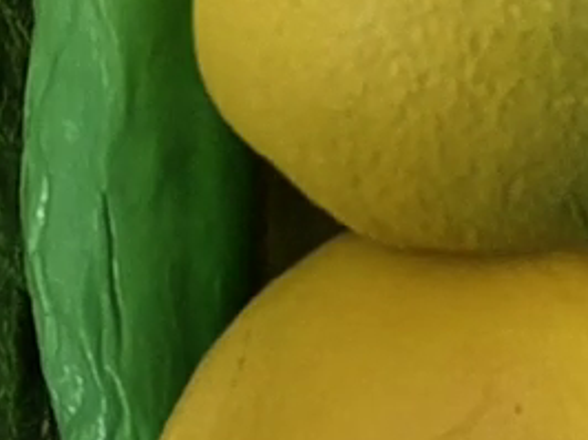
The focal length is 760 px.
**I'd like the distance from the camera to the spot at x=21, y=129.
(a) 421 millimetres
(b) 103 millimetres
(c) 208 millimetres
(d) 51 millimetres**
b

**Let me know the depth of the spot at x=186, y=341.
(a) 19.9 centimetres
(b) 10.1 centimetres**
b

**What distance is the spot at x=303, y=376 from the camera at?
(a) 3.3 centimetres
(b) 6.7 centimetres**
b

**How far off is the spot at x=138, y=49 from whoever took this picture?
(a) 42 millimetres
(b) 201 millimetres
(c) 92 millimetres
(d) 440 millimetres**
c

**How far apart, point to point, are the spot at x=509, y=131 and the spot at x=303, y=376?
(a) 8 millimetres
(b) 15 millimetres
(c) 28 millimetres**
c

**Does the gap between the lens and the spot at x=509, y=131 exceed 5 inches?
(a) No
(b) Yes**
a

